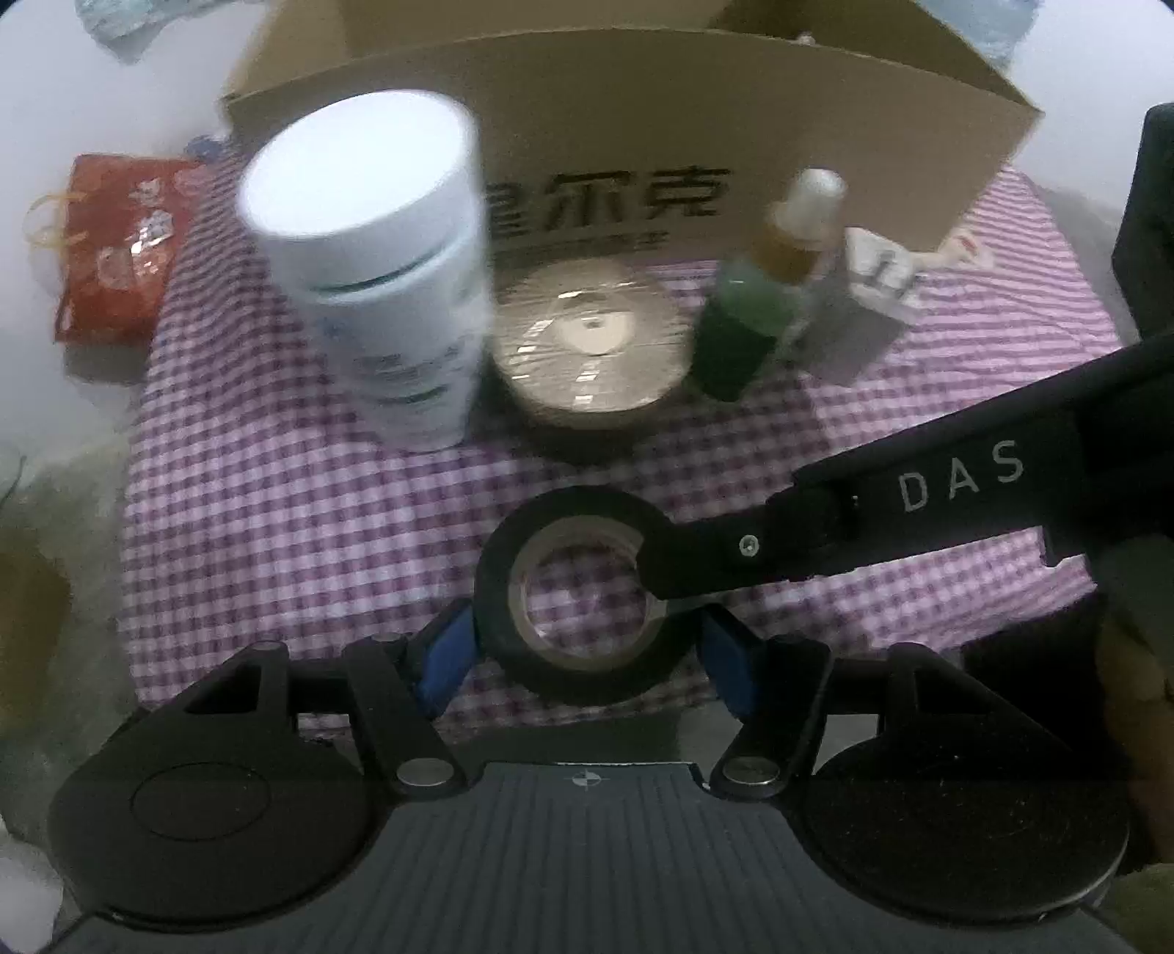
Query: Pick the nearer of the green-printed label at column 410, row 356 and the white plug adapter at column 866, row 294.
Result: That would be the green-printed label.
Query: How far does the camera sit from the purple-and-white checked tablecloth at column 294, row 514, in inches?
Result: Around 6.5 in.
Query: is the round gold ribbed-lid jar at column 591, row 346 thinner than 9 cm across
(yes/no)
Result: yes
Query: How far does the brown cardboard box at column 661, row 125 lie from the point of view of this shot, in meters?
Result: Around 0.138 m.
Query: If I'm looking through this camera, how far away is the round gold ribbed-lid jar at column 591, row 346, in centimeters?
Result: That's 14.7 cm.
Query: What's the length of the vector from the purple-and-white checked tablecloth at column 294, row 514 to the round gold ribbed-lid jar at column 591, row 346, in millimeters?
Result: I'd say 111 mm.
